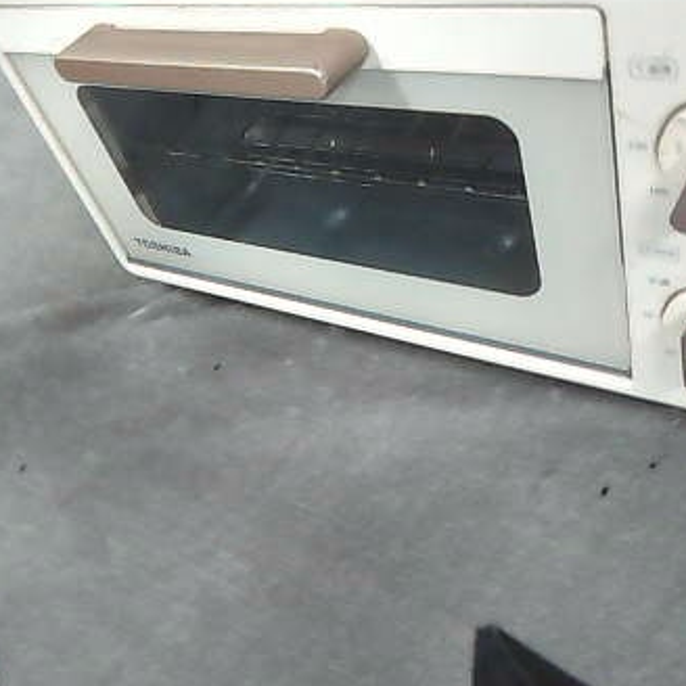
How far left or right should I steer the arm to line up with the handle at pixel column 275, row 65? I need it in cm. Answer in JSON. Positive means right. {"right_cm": 1.6}
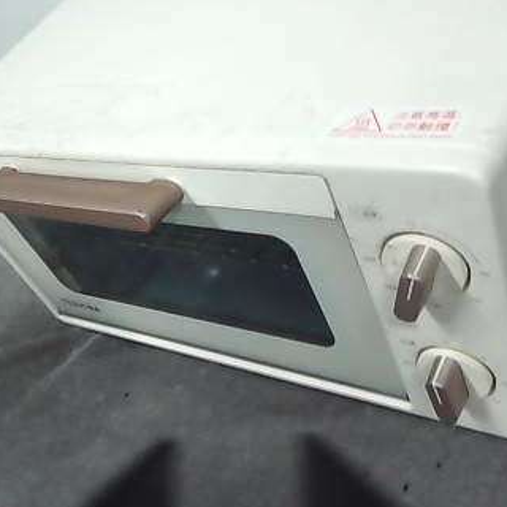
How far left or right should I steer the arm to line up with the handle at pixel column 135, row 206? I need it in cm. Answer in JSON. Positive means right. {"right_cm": -4.6}
